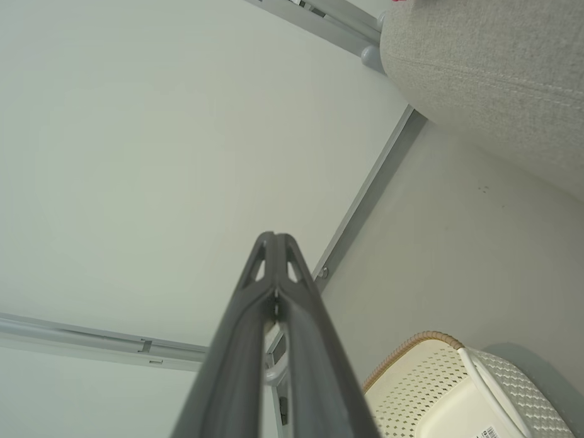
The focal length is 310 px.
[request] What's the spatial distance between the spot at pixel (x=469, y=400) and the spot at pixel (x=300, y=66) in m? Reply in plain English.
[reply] The distance from the spot at pixel (x=469, y=400) to the spot at pixel (x=300, y=66) is 0.636 m.
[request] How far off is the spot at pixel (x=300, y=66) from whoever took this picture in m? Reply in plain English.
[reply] In camera coordinates, the spot at pixel (x=300, y=66) has a depth of 0.616 m.
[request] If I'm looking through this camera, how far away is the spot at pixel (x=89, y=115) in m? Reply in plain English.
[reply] In camera coordinates, the spot at pixel (x=89, y=115) has a depth of 0.597 m.
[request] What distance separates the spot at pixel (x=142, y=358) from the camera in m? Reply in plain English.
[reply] The distance from the camera to the spot at pixel (x=142, y=358) is 0.782 m.
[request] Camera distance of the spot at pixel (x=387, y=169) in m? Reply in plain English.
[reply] The estimated depth of the spot at pixel (x=387, y=169) from the camera is 0.779 m.
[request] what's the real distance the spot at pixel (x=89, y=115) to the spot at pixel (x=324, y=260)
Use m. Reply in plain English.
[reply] The actual distance between the spot at pixel (x=89, y=115) and the spot at pixel (x=324, y=260) is close to 0.674 m.
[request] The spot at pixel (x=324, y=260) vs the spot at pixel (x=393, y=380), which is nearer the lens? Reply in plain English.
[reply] Measured from the camera, the closer of the spot at pixel (x=324, y=260) and the spot at pixel (x=393, y=380) is the spot at pixel (x=393, y=380).
